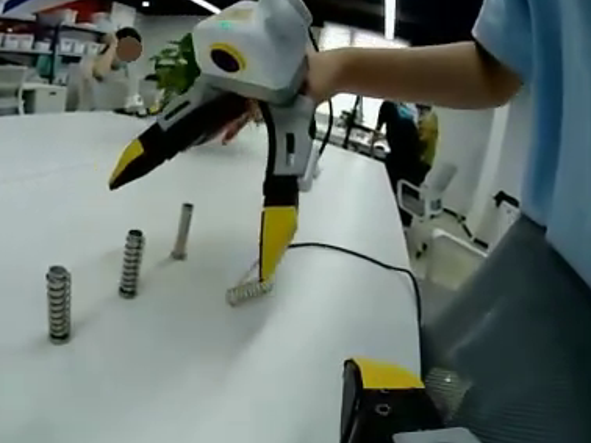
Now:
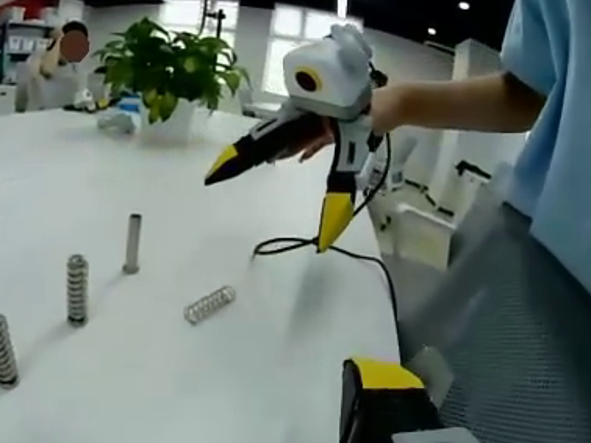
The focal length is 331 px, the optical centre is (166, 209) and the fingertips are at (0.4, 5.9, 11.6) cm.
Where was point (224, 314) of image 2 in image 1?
[262, 301]
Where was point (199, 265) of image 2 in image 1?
[242, 257]
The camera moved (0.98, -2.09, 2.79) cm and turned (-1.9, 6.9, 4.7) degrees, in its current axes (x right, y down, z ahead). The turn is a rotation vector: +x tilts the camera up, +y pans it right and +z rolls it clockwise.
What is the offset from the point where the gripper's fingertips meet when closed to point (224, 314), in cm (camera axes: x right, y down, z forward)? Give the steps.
In image 1: (262, 301)
Lens distortion: small
Corrected for the turn = (262, 301) rotated by (1.9, -6.9, -4.7) degrees = (226, 281)
Shift in y = 281 - 314 = -33 px
Pixels from centre = 281 - 209 = 72 px
Depth = (focal length · move down - pixels from centre · move ahead) / shift = (331 · (-2.09) - 72 · 2.79) / (-33) = (-691.79 - 200.88) / (-33) = -892.67 / (-33) = 27.1 cm
Right of the camera ≈ 5.0 cm
Down from the camera ≈ 9.0 cm
From the fingertips = (right, down, depth) - fingertips = (5.0, 9.0, 27.1) - (0.4, 5.9, 11.6) = (4.6, 3.1, 15.5) cm
Between the fingers? no
